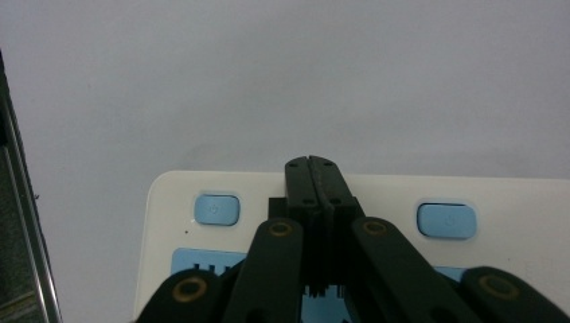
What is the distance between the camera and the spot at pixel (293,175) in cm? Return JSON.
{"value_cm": 9.4}
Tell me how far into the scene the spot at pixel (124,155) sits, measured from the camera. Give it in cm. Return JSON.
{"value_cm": 16.3}
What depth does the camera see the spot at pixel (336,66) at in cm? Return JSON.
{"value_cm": 15.1}
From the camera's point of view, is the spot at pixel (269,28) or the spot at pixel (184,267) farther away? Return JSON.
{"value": "spot at pixel (269,28)"}
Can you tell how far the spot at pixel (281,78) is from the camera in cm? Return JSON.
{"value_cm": 15.5}
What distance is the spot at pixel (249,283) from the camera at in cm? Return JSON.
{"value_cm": 5.4}
